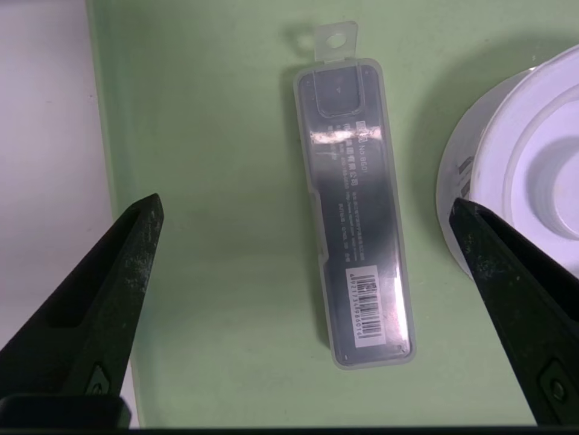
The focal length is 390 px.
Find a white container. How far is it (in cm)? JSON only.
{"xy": [553, 154], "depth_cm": 14.7}
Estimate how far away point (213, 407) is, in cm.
18.6
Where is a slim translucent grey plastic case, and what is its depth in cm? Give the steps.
Location: (339, 86)
Endpoints: (330, 24), (375, 365)
Apparent size = √((375 − 330)² + (365 − 24)²) = 344 px
Physical size ≈ 14.5 cm
Depth = focal length × physical size ÷ apparent size = 390 × 14.5 ÷ 344 = 16.4 cm
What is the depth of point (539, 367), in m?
0.081
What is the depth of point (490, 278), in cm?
10.0
